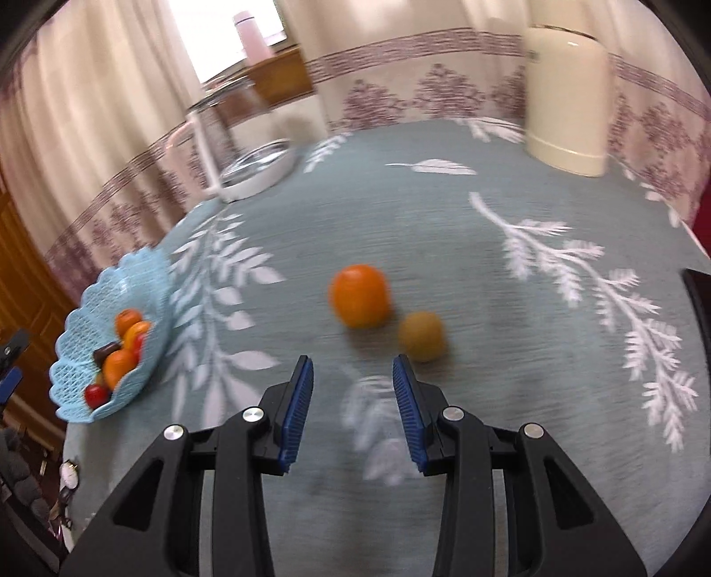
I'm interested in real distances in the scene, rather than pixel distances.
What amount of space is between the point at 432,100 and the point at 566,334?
0.496m

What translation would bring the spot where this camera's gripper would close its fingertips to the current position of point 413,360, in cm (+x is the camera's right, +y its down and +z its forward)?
(3.3, 0.1, 1.8)

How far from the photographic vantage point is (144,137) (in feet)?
1.570

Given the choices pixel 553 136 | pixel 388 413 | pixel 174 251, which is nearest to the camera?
pixel 388 413

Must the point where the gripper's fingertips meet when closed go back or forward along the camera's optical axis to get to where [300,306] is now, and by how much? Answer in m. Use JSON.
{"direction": "forward", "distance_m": 0.075}

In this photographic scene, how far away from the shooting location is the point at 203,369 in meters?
0.188

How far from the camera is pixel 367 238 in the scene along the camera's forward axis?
232mm

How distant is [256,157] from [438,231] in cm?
34.8

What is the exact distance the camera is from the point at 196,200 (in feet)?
2.024

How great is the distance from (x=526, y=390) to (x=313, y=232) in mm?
224

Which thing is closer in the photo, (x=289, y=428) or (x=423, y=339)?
(x=289, y=428)

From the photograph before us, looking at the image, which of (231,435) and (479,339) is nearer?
(231,435)

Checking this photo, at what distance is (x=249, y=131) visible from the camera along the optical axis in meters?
0.509

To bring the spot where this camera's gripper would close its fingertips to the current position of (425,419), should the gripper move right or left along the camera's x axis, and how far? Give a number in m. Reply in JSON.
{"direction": "right", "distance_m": 0.021}

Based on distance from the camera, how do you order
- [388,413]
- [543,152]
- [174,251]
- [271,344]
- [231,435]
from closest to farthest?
[231,435] → [388,413] → [271,344] → [543,152] → [174,251]

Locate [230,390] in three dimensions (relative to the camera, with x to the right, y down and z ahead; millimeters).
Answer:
(-85, 68, 169)

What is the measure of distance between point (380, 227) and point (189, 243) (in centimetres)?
28.0

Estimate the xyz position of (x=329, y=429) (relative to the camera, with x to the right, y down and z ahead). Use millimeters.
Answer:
(-13, 75, 136)

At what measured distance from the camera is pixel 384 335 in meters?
0.168

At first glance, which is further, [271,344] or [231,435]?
[271,344]

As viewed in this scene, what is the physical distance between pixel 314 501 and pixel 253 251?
0.238 m

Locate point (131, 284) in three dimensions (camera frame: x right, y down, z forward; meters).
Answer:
(-0.280, -0.011, 0.262)

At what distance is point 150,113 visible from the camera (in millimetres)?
423

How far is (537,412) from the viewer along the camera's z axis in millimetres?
107

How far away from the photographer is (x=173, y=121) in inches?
17.79

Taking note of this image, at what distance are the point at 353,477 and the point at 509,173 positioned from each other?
309 mm

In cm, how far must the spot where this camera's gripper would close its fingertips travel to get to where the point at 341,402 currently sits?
3.1
